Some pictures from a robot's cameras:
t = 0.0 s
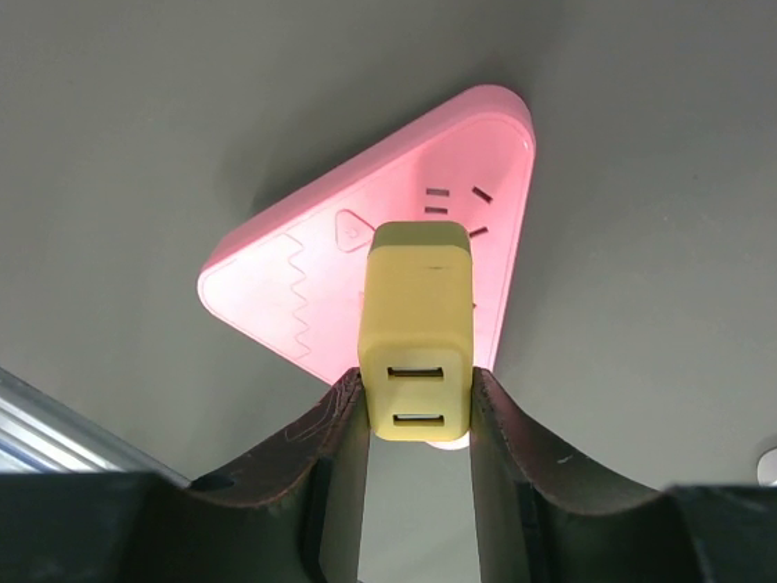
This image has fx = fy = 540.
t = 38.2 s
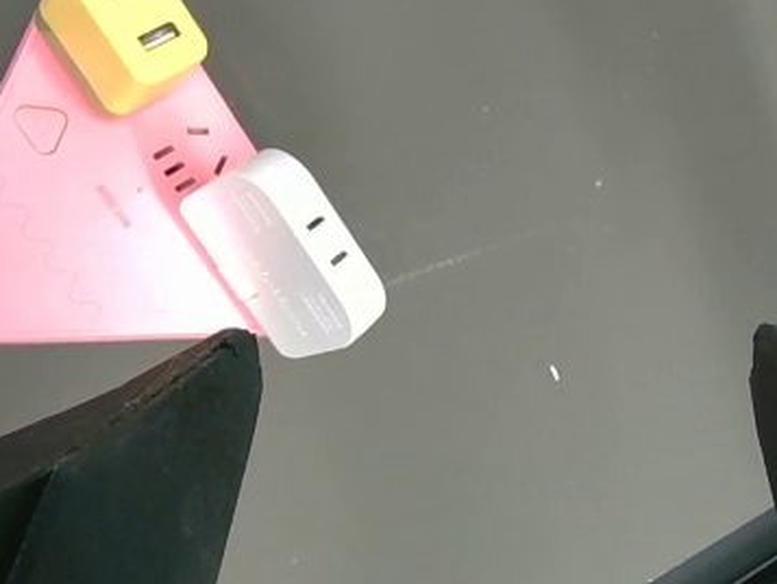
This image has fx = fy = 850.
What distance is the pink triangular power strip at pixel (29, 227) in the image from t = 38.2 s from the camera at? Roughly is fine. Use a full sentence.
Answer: Relative to the camera, the pink triangular power strip at pixel (29, 227) in the image from t = 38.2 s sits at a depth of 26 centimeters.
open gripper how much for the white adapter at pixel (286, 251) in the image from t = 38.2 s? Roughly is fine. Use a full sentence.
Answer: The white adapter at pixel (286, 251) in the image from t = 38.2 s is approximately 6 centimeters in width.
